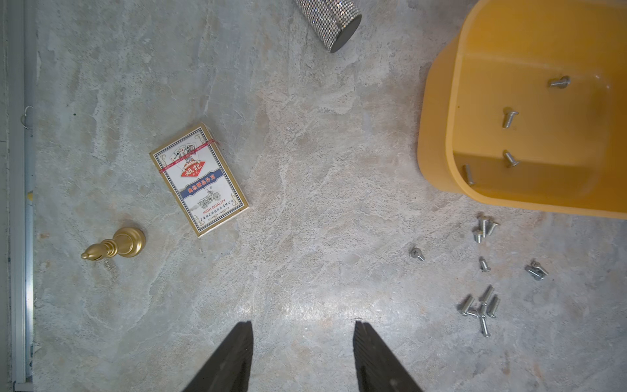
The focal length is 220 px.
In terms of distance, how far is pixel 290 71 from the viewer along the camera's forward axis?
8.81 inches

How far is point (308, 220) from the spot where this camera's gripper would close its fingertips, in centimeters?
14.5

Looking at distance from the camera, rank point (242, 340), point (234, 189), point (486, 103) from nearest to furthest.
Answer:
1. point (242, 340)
2. point (234, 189)
3. point (486, 103)

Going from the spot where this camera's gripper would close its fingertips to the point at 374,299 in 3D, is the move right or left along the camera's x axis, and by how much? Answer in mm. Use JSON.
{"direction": "right", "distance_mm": 77}

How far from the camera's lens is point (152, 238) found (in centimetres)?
22.7

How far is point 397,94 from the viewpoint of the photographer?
9.16 inches

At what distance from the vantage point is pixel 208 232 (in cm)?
23.1

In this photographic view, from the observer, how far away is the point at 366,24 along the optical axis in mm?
225

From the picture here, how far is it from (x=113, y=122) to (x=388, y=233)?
30.2 centimetres

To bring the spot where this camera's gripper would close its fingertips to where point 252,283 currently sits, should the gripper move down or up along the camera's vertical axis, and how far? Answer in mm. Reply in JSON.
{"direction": "down", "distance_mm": 31}

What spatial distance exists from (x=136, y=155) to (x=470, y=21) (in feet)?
1.031

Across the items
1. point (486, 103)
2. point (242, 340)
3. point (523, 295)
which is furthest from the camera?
point (523, 295)

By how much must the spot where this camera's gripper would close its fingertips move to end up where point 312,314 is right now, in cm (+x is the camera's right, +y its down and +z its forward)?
(0.6, 6.5, 15.0)

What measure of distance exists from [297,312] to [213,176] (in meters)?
0.161

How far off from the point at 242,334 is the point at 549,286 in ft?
1.194

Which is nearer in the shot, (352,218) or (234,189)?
(234,189)

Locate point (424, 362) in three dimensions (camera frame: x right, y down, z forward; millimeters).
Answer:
(139, 175, 258)

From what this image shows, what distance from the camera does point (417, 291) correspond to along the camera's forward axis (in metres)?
0.251

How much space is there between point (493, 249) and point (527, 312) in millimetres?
89

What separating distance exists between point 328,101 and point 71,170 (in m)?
0.265

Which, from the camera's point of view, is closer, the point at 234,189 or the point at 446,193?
the point at 234,189

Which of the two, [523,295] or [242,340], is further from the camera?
[523,295]

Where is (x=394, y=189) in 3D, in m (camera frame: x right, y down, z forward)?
(0.096, -0.013, 0.240)

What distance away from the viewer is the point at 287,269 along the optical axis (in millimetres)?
239

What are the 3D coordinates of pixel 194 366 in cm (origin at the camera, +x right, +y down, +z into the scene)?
(-12.3, 16.7, 24.0)

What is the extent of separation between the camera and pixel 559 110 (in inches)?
9.38

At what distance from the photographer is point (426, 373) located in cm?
26.0
